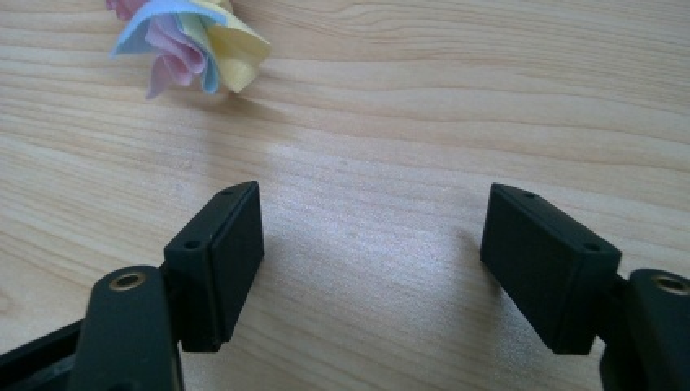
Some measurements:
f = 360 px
[request] camera to the pastel tassel at pixel (191,41) distance pls
Give it in mm.
[reply] Around 92 millimeters
[request] Given the spot at (122,170) and the spot at (347,20), return the one farther from the camera.
[reply] The spot at (347,20)
[request] Where along the depth axis is the spot at (321,269), counting from the camera in mm?
[reply] Around 101 millimeters
[request] how far apart the pastel tassel at pixel (191,41) and the spot at (122,170)
Give it in mm.
[reply] Around 53 millimeters
[request] Please report the distance between the lens and the spot at (189,98). Give it in mm.
[reply] Around 133 millimeters
